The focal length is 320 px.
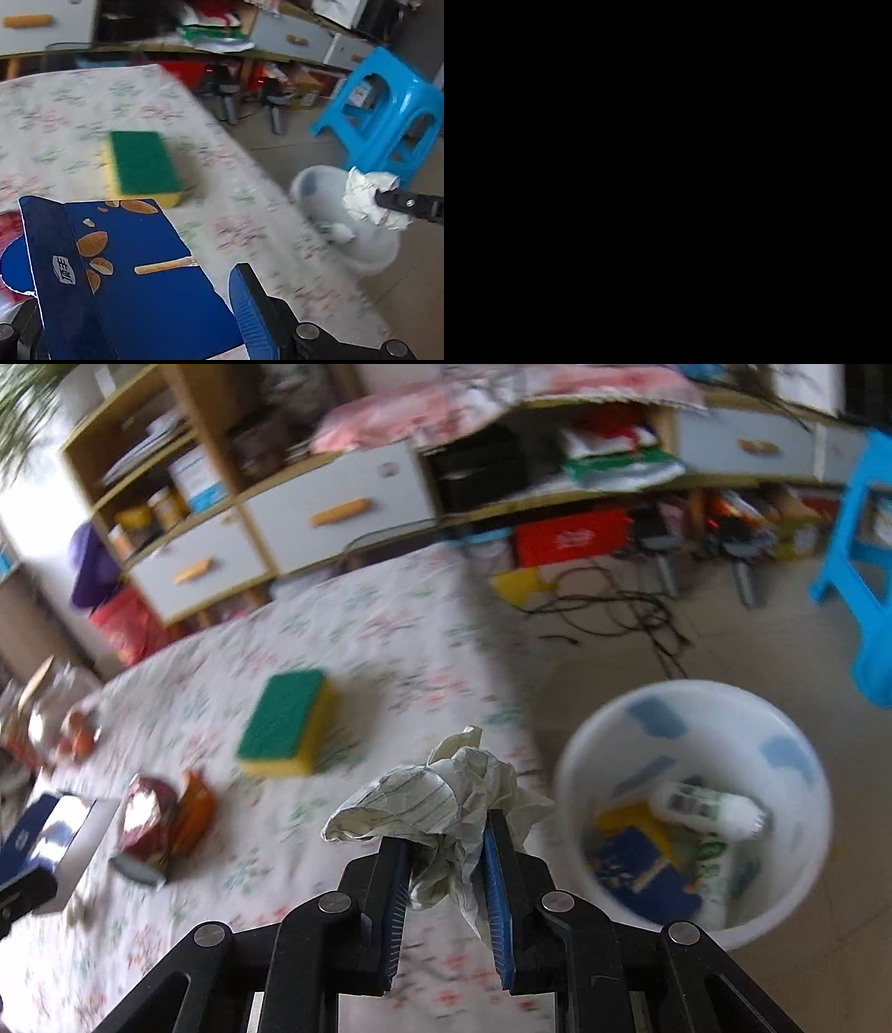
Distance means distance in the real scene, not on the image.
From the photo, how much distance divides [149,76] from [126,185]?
0.299 m

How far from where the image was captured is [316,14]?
137.2 centimetres

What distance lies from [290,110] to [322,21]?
1.548 ft

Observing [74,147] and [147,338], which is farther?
[74,147]

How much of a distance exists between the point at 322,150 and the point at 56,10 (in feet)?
3.692

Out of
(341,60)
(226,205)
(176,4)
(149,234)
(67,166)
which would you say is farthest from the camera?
(341,60)

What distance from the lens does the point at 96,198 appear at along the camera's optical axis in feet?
1.020

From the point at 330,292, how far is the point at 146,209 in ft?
0.906

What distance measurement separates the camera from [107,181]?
13.11 inches

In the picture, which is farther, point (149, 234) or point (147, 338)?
point (149, 234)

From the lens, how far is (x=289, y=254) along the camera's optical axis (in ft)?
1.147

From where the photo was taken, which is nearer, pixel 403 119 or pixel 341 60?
pixel 403 119

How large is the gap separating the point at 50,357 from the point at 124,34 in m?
1.005

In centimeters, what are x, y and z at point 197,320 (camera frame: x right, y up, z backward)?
(-0.7, -4.6, -9.7)

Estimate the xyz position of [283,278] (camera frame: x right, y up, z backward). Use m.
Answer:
(0.068, -0.103, -0.323)

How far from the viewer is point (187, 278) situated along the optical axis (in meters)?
0.110

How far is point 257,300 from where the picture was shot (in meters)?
0.089

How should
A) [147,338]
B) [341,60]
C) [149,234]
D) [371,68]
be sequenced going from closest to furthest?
[147,338] < [149,234] < [371,68] < [341,60]

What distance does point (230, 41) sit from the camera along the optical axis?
109.4cm

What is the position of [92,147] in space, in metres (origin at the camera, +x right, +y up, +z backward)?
(-0.156, 0.041, -0.362)

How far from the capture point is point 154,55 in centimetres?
102.8

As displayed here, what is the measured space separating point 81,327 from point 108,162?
0.272 m

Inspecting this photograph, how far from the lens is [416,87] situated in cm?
95.8
